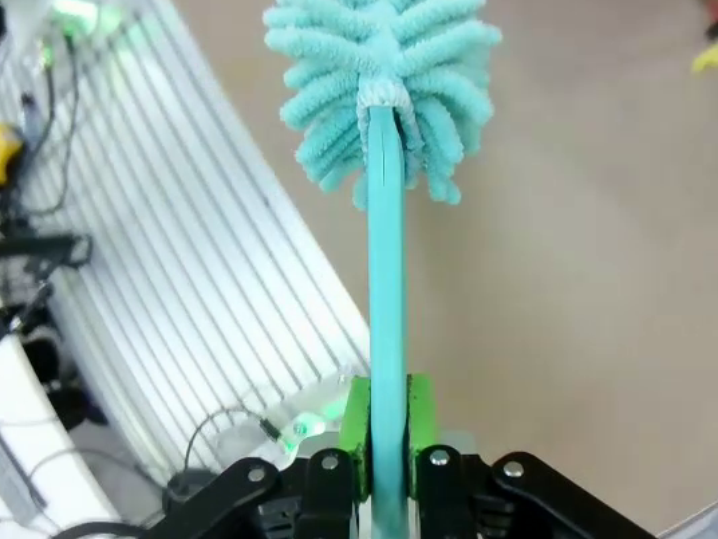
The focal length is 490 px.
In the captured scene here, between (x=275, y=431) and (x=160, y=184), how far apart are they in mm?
351

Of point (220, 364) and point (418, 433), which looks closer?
point (418, 433)

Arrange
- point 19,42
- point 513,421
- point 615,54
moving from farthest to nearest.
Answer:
point 19,42 → point 513,421 → point 615,54

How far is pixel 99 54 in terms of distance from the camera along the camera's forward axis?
60.4 cm

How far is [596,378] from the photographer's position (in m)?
0.364

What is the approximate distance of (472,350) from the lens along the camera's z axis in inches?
15.26

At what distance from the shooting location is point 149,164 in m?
0.603

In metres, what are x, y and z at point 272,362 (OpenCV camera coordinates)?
(-0.107, 0.116, 0.589)

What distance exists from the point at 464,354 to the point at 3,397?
709 mm

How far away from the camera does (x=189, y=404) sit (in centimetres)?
63.2

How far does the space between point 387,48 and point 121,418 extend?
73.3 cm

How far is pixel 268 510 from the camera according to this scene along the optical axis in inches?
3.84

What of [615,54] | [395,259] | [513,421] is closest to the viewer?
[395,259]

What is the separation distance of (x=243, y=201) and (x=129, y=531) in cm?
39.5

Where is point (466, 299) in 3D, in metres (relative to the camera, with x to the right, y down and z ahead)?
(0.087, 0.024, 0.383)

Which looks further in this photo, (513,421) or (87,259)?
(87,259)

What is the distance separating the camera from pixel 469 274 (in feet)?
1.249

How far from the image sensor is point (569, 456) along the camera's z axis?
14.83 inches

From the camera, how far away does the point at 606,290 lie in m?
0.354

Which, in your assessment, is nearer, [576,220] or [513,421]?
[576,220]

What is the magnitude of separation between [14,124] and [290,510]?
86.3cm

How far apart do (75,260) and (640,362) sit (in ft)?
2.305

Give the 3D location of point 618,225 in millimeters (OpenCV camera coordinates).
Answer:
(206, -34, 346)
